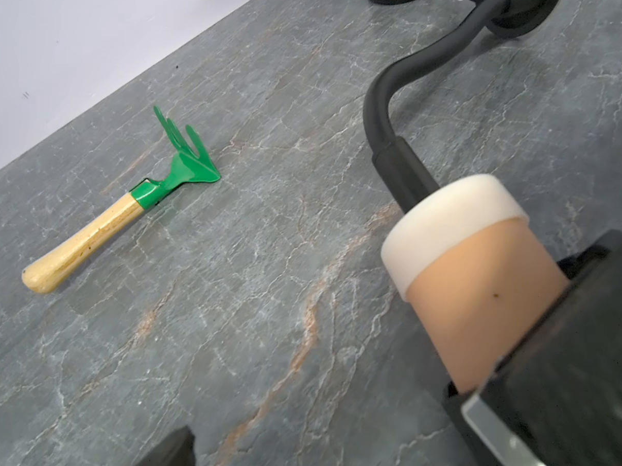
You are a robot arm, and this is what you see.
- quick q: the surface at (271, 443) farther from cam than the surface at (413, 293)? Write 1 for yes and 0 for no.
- 1
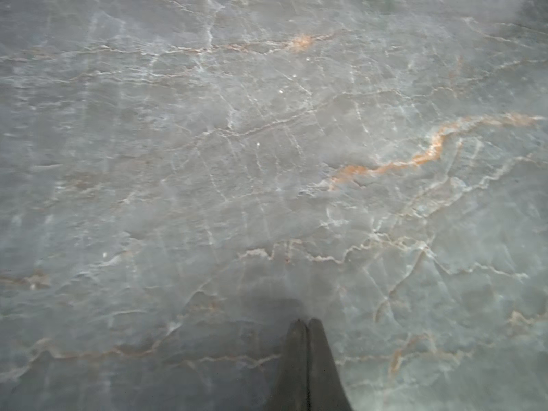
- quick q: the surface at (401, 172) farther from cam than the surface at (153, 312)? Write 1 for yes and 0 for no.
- 1
